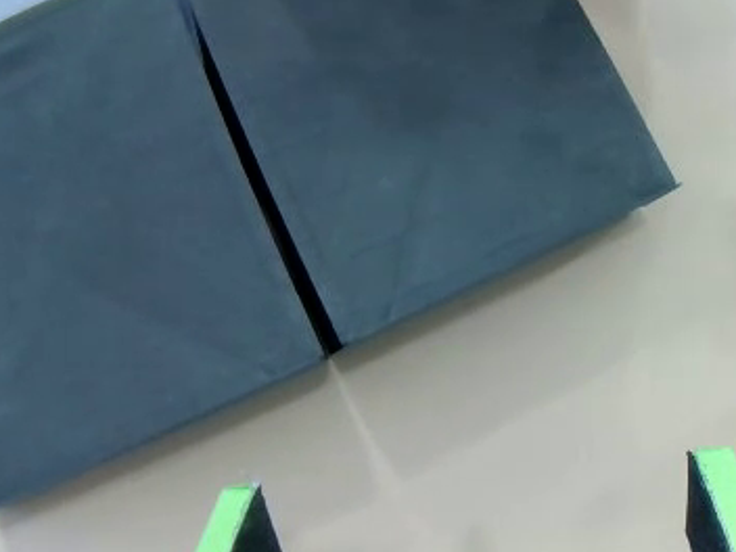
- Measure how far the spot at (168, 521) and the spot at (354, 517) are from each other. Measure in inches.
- About 4.1 inches
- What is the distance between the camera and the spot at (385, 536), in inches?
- About 15.7 inches
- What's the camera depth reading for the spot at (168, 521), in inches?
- About 15.9 inches
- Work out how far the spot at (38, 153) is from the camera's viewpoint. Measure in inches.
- About 15.0 inches
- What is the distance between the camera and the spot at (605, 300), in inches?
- About 17.6 inches
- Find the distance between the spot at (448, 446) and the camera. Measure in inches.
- About 16.4 inches
